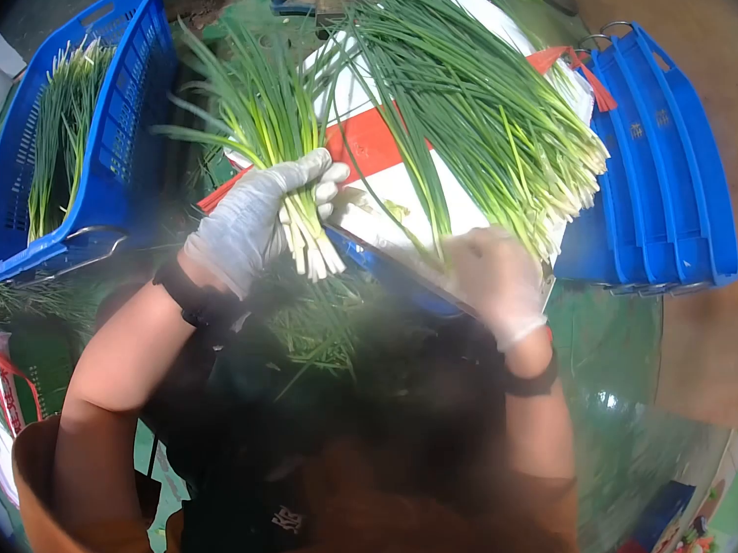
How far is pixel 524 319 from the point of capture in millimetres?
223

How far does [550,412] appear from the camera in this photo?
216 millimetres

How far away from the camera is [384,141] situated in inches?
14.72

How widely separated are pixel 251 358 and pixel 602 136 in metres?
0.820

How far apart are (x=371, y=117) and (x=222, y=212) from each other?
0.263 m

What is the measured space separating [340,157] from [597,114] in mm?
632

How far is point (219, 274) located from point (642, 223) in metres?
0.687

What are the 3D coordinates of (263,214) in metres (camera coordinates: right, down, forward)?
(-0.077, -0.045, 0.209)

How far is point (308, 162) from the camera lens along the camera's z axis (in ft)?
0.714

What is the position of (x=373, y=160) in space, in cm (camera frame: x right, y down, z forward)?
(0.4, -14.9, 36.8)

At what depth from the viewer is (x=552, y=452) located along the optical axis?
21.7 centimetres

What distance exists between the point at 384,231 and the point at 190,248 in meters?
0.214

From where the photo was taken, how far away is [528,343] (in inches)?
8.64

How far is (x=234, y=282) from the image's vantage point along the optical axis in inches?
8.33

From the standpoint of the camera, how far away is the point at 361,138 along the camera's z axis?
0.366 m

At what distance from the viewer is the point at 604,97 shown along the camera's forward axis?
41.6cm

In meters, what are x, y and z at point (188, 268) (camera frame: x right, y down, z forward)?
(-0.134, -0.006, 0.196)
